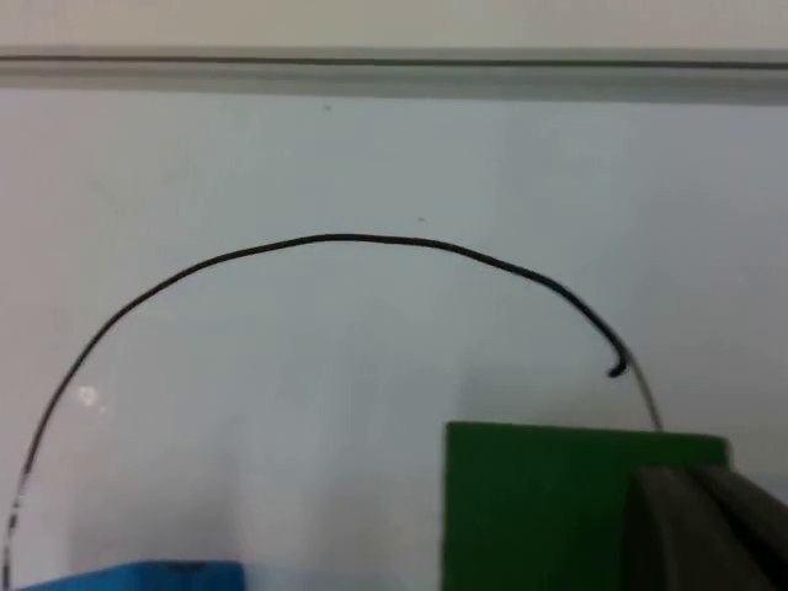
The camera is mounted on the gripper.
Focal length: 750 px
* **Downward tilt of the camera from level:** 66 deg
